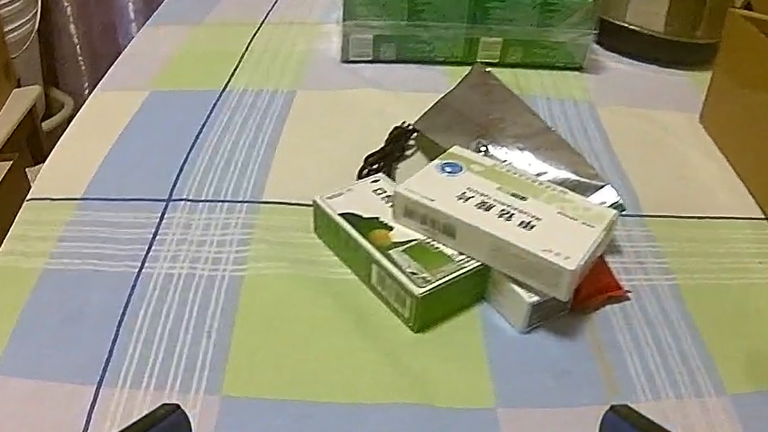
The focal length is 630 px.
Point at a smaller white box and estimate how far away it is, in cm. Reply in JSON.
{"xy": [522, 304], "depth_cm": 34.9}
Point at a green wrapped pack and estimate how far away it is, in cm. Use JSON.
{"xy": [468, 8], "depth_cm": 57.1}
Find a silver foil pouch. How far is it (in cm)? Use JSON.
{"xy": [505, 129], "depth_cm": 42.9}
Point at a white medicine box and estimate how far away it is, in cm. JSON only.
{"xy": [505, 221], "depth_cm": 34.8}
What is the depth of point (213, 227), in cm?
41.6
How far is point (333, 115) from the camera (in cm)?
53.0
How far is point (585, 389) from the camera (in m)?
0.330
